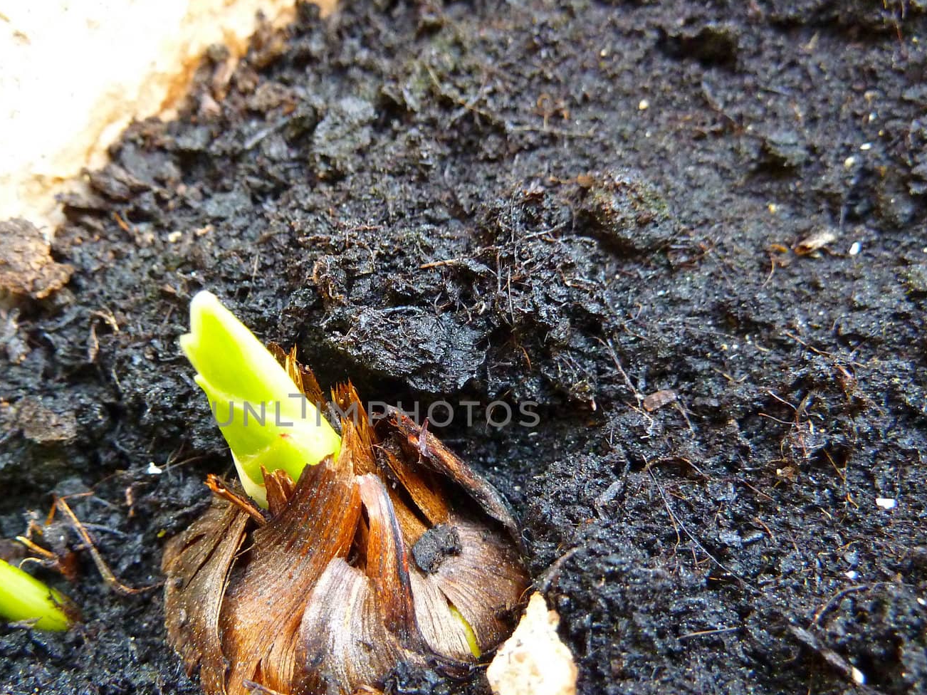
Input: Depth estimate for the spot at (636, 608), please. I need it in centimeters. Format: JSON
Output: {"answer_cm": 9.6}
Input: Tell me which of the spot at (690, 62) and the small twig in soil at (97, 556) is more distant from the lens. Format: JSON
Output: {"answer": "spot at (690, 62)"}
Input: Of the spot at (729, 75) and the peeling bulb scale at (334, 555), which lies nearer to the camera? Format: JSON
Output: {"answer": "peeling bulb scale at (334, 555)"}
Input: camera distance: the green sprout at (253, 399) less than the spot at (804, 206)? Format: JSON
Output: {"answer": true}
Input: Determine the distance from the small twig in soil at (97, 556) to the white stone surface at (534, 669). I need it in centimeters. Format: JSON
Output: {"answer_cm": 6.5}
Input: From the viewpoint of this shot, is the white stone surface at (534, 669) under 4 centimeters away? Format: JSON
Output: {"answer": false}
